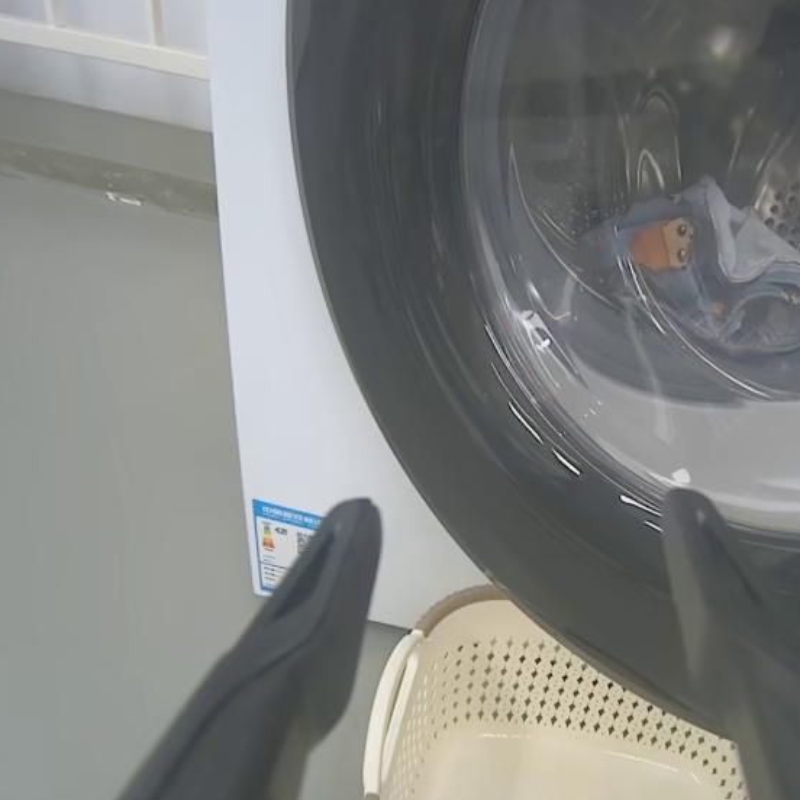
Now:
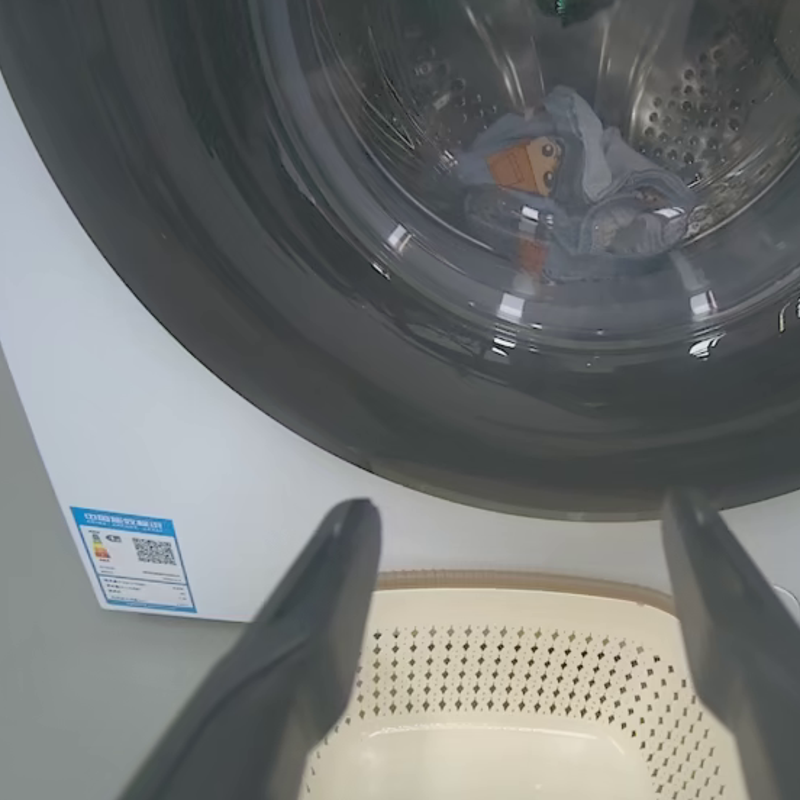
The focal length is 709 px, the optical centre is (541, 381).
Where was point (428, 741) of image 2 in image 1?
[525, 750]
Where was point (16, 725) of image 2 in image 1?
[179, 684]
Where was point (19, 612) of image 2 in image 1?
[185, 589]
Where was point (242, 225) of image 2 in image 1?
[445, 281]
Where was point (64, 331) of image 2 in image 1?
[282, 353]
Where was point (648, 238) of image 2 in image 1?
[765, 315]
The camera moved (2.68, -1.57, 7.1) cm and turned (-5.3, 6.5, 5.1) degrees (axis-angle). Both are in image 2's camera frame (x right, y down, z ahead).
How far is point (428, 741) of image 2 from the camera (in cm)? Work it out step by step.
In image 1: (525, 750)
Lens distortion: small
Corrected for the turn = (525, 750) rotated by (5.3, -6.5, -5.1) degrees = (475, 676)
Parallax in y = 676 - 741 = -65 px
Pixels from centre = 676 - 381 = 295 px
Depth = (focal length · move down - pixels from centre · move ahead) / parallax = (709 · (-1.57) - 295 · 7.1) / (-65) = (-1113.13 - 2094.5) / (-65) = -3207.63 / (-65) = 49.3 cm
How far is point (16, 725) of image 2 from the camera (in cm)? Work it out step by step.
In image 1: (179, 684)
Lens distortion: too large to triangulate
Depth by eye ≈ 44.7 cm
